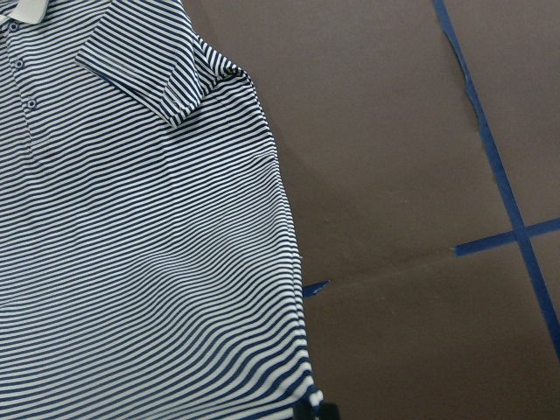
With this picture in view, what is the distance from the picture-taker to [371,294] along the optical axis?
37.2 cm

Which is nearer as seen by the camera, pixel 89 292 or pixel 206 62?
pixel 89 292

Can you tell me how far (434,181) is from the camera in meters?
0.38

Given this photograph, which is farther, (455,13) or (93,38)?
(93,38)

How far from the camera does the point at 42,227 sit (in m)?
0.40

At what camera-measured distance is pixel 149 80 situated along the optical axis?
0.41 m

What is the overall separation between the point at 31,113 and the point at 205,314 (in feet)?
0.98

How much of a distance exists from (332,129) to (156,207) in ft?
0.61

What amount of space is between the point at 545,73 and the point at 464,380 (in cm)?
28.6

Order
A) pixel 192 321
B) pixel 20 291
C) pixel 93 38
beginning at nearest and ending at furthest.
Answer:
pixel 192 321
pixel 20 291
pixel 93 38

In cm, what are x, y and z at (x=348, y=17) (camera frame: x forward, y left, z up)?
(40.7, -6.8, 19.2)

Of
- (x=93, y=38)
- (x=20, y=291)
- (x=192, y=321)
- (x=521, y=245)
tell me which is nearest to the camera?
(x=192, y=321)

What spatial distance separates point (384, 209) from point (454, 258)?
7.5 centimetres

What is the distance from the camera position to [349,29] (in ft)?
1.33

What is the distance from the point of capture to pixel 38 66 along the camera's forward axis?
1.463ft

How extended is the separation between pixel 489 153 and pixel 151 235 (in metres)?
0.32

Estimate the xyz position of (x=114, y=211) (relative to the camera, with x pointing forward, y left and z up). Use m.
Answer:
(0.397, 0.164, -0.003)

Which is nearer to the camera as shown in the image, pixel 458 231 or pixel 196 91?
pixel 458 231

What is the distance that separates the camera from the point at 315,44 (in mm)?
410

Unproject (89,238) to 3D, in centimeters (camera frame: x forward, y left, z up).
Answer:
(39.5, 18.7, -2.9)

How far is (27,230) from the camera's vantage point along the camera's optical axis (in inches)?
15.98

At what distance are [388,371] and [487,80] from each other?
28.3 cm

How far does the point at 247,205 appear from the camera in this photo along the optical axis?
37.7 cm
